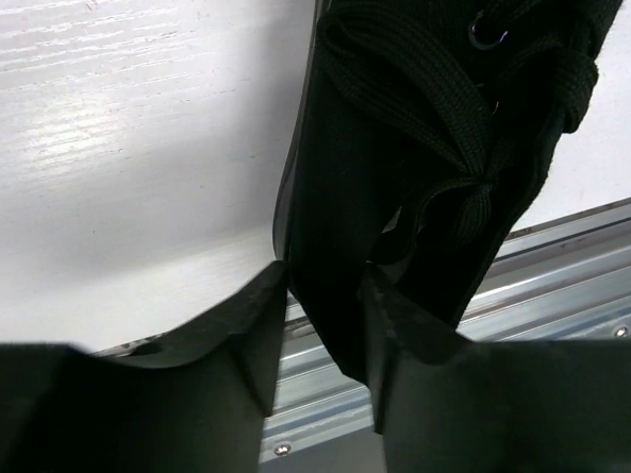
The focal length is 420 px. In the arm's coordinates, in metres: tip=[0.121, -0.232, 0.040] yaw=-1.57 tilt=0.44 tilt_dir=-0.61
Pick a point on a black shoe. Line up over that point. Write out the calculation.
Black shoe: at (453, 69)
Going straight down, the gripper lands at: (322, 269)
Offset right in the picture ≈ 0.033 m
Offset up in the picture ≈ 0.069 m
Picture right, in the arm's axes = (cos(yaw), sin(yaw)) = (cos(-1.57), sin(-1.57)) = (0.001, -1.000)
Picture up, in the arm's axes = (-sin(yaw), cos(yaw)) = (1.000, 0.001)
Move = offset right × picture right + offset up × picture up = 0.033 × (0.001, -1.000) + 0.069 × (1.000, 0.001) = (0.069, -0.033) m
Goal = tip + move = (0.121, -0.232) + (0.069, -0.033) = (0.190, -0.265) m
Length of the move = √(0.069² + (-0.033)²) = 0.076 m
Lined up to begin with (within 0.02 m)? 0.076 ≥ 0.02, so no
